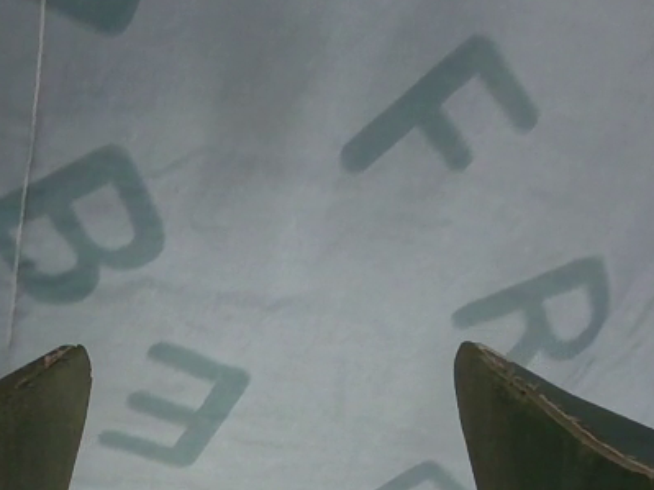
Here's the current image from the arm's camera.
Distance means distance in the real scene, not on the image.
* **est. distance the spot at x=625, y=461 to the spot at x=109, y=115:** 16.2 cm
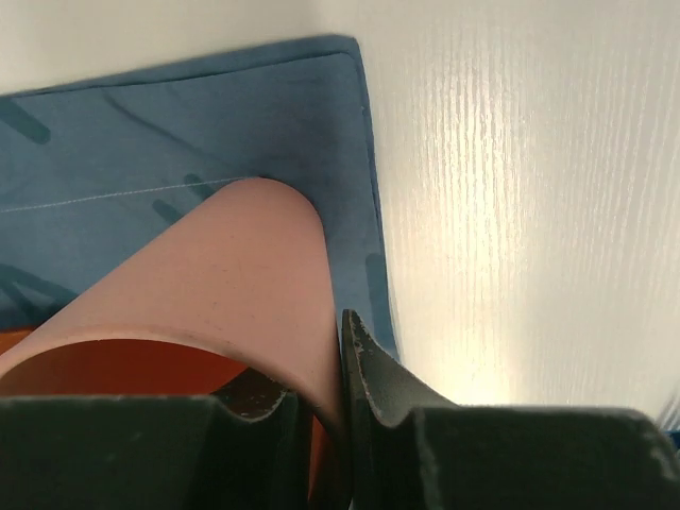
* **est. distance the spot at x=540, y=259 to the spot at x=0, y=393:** 21.0 cm
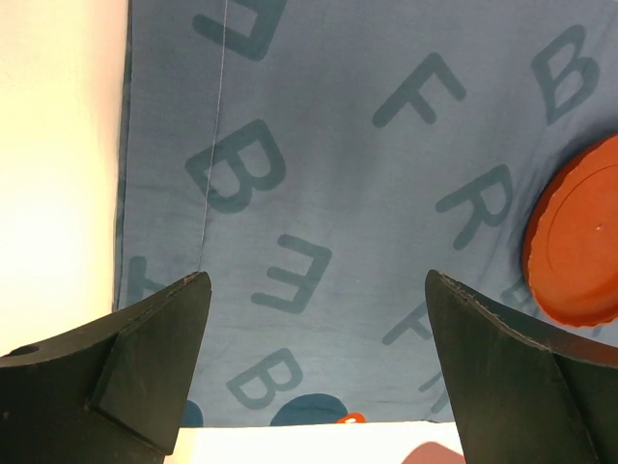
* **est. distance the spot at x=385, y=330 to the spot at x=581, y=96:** 22.3 cm
